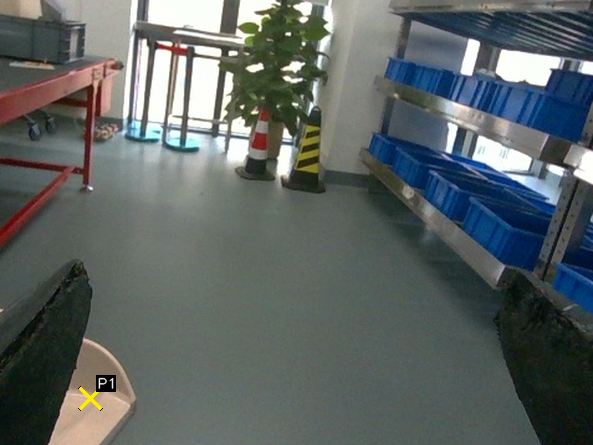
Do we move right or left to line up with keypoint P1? Left
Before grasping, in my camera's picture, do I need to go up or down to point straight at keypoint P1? Down
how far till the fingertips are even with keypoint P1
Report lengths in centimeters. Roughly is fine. 12 cm
